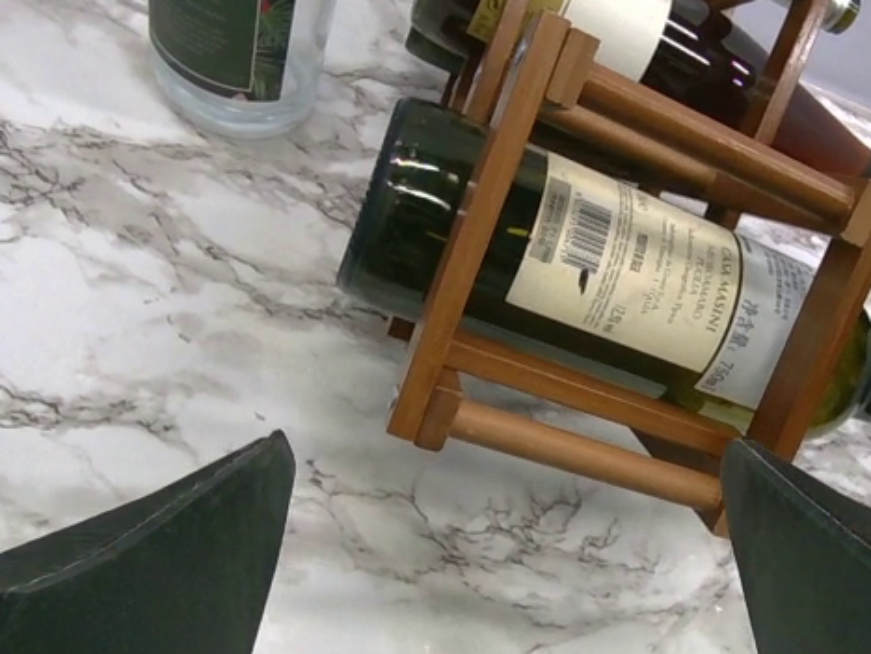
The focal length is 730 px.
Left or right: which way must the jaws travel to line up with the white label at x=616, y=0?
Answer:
right
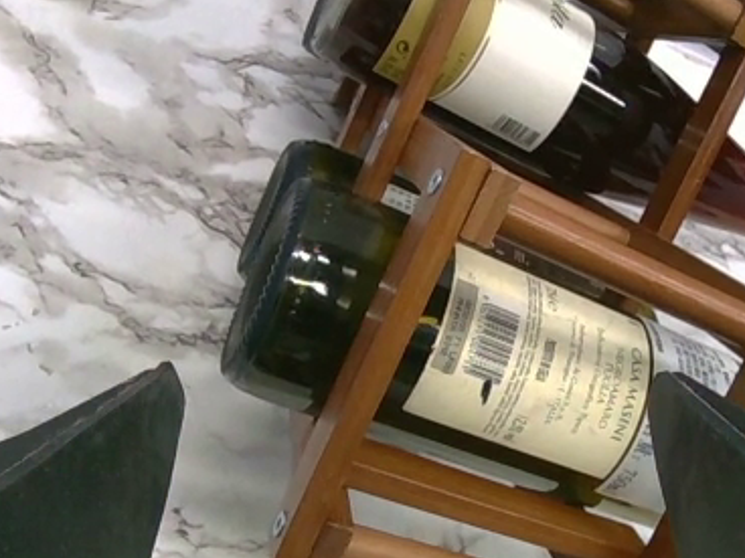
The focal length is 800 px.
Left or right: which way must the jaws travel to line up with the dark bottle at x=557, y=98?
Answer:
right
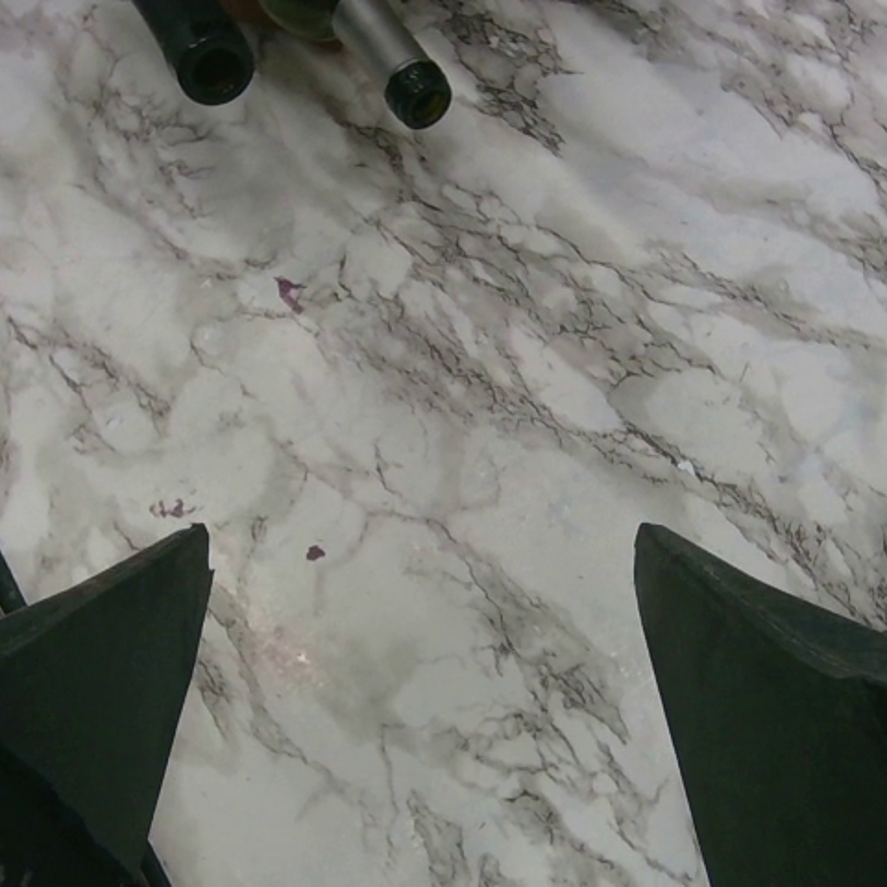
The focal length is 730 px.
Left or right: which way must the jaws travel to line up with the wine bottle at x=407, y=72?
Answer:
left
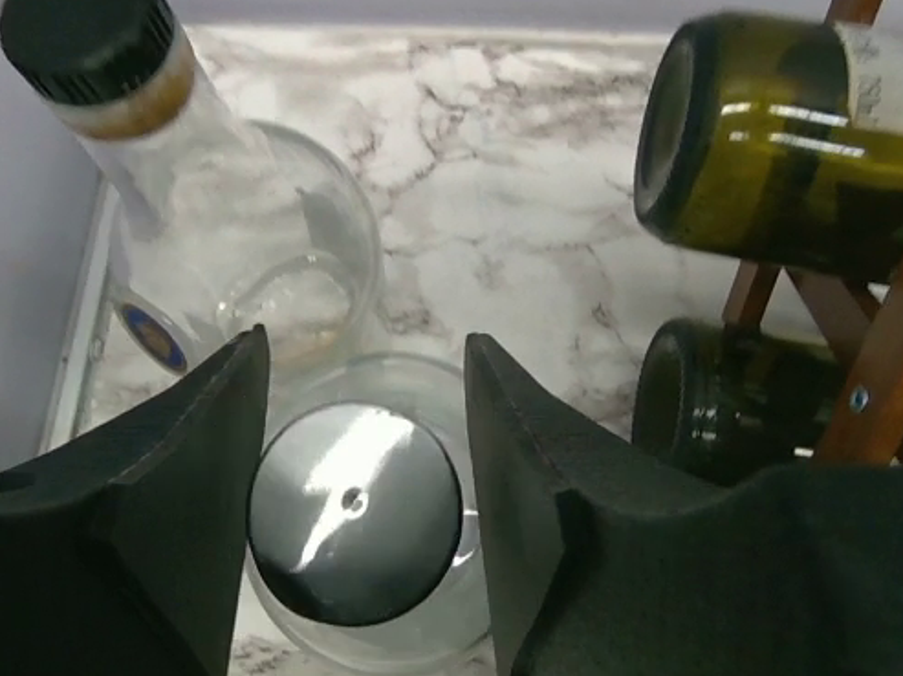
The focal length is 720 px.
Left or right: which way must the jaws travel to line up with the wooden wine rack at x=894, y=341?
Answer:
right
